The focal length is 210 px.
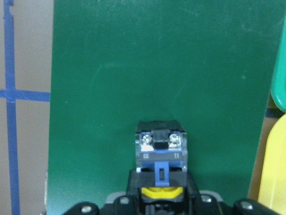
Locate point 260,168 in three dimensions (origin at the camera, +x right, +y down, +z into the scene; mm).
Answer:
(121, 63, 216)

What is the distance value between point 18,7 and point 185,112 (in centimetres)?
19.5

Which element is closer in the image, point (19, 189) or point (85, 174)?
point (85, 174)

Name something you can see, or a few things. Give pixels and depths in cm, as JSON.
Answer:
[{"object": "yellow button", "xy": [161, 193], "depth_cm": 11.9}]

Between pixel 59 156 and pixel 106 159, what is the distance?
0.034m

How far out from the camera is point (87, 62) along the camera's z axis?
14.0cm

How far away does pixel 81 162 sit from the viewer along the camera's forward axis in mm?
152

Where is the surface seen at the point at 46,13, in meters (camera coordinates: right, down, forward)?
(-0.096, -0.093, 0.205)

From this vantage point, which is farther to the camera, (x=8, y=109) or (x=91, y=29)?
(x=8, y=109)

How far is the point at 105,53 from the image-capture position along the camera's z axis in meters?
0.139

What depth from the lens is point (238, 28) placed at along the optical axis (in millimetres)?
133

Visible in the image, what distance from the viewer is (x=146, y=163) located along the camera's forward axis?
0.398ft

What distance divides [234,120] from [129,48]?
8.6 centimetres

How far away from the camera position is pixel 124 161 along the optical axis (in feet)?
0.494

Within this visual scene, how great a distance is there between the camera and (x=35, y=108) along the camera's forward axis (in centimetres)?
22.1

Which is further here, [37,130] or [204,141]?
[37,130]

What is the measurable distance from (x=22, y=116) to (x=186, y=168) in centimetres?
18.6

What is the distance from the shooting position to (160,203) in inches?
4.68
